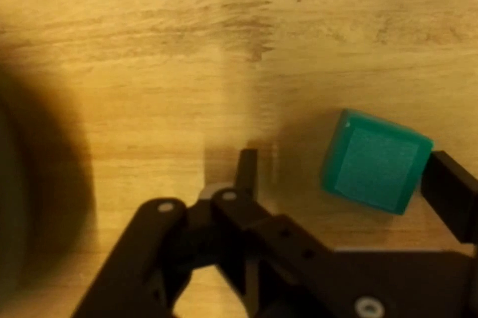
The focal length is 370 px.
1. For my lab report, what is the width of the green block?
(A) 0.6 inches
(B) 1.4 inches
(B) 1.4 inches
